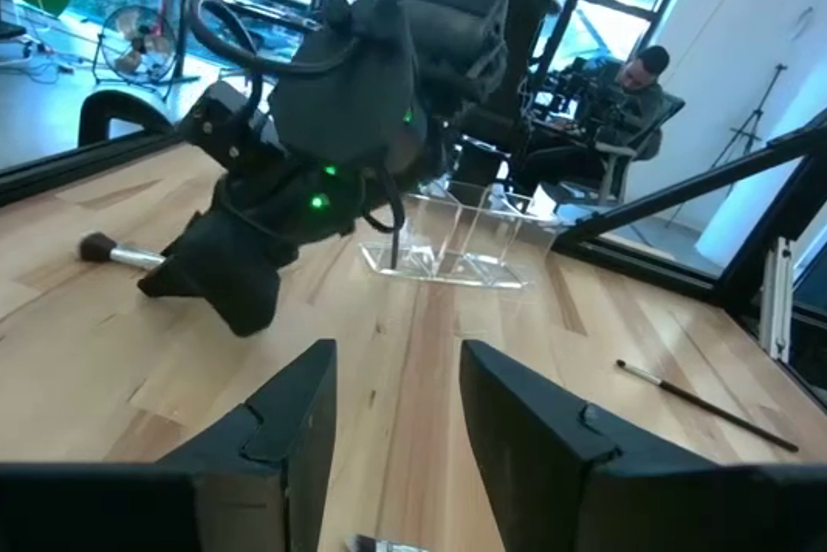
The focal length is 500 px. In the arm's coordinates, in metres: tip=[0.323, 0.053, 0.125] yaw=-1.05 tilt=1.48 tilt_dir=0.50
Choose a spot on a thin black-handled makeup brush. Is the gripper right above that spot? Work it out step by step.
Thin black-handled makeup brush: at (626, 366)
Spot straight below the gripper: below the image
Offset right in the image ~ 0.264 m
Offset up in the image ~ 0.276 m
Image right, in the arm's axes = (cos(yaw), sin(yaw)) = (cos(-1.05), sin(-1.05)) = (0.498, -0.867)
Image up, in the arm's axes = (-sin(yaw), cos(yaw)) = (0.867, 0.498)
Move = offset right * image right + offset up * image up = 0.264 * (0.498, -0.867) + 0.276 * (0.867, 0.498) = (0.371, -0.091) m
New position = tip + move = (0.323, 0.053) + (0.371, -0.091) = (0.694, -0.038) m
Distance to move = sqrt(0.371**2 + (-0.091)**2) = 0.382 m
Lined up (within 0.02 m)? 0.382 >= 0.02, so no
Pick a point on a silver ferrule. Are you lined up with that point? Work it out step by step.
Silver ferrule: at (130, 256)
Spot straight below the gripper: below the image
Offset right in the image ~ -0.154 m
Offset up in the image ~ 0.245 m
Image right, in the arm's axes = (cos(yaw), sin(yaw)) = (cos(-1.05), sin(-1.05)) = (0.498, -0.867)
Image up, in the arm's axes = (-sin(yaw), cos(yaw)) = (0.867, 0.498)
Move = offset right * image right + offset up * image up = -0.154 * (0.498, -0.867) + 0.245 * (0.867, 0.498) = (0.136, 0.256) m
New position = tip + move = (0.323, 0.053) + (0.136, 0.256) = (0.459, 0.309) m
Distance to move = sqrt(0.136**2 + 0.256**2) = 0.290 m
Lined up (within 0.02 m)? 0.290 >= 0.02, so no
